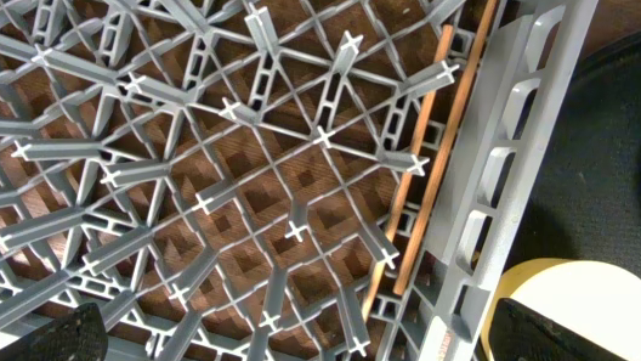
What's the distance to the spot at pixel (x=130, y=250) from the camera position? 26.9 cm
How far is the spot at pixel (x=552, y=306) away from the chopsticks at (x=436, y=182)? 11.1 cm
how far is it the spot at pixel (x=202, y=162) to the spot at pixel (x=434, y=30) 19.9 cm
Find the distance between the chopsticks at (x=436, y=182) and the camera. 29.0 cm
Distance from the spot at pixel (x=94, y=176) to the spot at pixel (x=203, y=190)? 8.4 cm
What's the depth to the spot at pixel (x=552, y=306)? 26.9 cm
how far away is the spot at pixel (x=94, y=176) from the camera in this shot 29.2 cm
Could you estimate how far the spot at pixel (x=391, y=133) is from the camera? 29.4 cm
